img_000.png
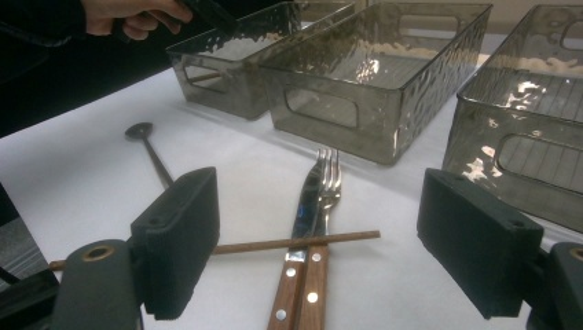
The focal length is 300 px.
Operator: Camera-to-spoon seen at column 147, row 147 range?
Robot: It's about 14 in away.
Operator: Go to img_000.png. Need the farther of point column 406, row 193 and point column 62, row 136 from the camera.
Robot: I'd go with point column 62, row 136.
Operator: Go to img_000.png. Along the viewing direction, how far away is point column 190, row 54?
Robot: That's 15 in.
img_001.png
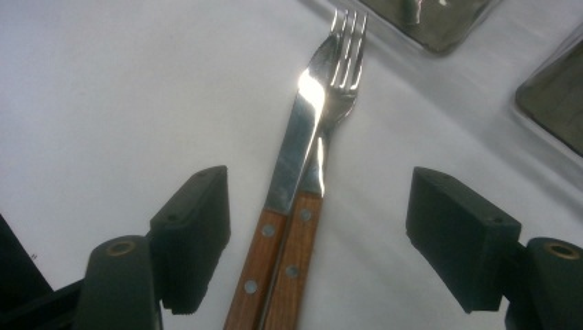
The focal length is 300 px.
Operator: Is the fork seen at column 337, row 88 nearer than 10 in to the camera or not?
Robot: Yes.
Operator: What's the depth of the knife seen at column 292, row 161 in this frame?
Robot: Its depth is about 6 in.
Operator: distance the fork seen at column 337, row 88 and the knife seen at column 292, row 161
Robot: Close to 2 in.
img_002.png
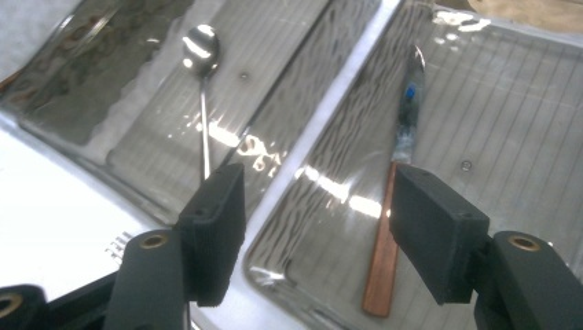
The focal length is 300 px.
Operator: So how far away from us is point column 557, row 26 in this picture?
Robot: Around 9 in.
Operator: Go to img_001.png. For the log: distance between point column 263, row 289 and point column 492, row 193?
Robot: About 5 in apart.
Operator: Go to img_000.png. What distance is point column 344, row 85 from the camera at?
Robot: It's 10 in away.
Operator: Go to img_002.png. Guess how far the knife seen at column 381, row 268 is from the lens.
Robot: Close to 7 in.
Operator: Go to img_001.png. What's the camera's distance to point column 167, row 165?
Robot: About 7 in from the camera.
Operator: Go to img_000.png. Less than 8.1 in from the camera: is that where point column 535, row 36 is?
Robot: No.
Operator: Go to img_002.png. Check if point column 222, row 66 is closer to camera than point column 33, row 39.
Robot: Yes.
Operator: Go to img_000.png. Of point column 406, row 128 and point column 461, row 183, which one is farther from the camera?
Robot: Point column 406, row 128 is more distant.
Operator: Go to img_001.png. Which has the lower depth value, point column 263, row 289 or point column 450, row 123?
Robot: That would be point column 263, row 289.
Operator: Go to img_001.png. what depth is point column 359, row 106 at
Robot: Close to 7 in.
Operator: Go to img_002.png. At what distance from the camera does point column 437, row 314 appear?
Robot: Point column 437, row 314 sits about 7 in away.
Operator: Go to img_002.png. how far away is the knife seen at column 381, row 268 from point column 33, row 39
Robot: Around 17 in, point to point.
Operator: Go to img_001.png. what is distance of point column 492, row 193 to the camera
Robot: Roughly 6 in.
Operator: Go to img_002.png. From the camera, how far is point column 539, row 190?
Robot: Looks like 8 in.
